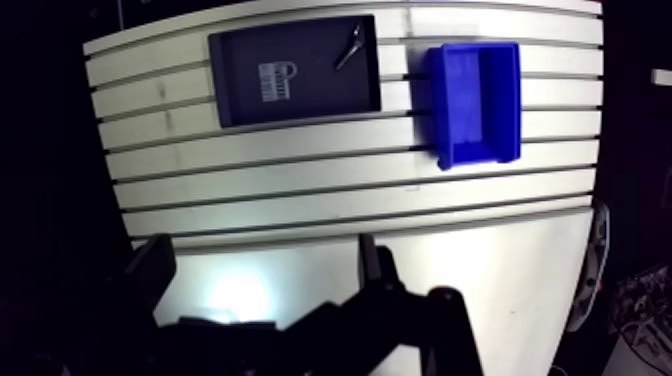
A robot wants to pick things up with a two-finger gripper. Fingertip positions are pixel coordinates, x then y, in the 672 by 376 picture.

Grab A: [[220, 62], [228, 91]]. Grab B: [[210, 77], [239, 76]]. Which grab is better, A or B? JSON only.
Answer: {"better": "B", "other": "too_narrow"}

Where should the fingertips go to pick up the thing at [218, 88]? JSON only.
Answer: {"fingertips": [[209, 77], [240, 77]]}

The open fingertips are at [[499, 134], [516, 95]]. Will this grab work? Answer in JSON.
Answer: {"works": false, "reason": "slips"}

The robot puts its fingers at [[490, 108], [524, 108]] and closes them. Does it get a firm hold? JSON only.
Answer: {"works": true}

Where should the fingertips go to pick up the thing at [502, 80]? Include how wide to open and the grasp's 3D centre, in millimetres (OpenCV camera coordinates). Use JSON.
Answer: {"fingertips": [[486, 86], [526, 68]], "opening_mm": 66, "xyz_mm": [228, -158, 445]}

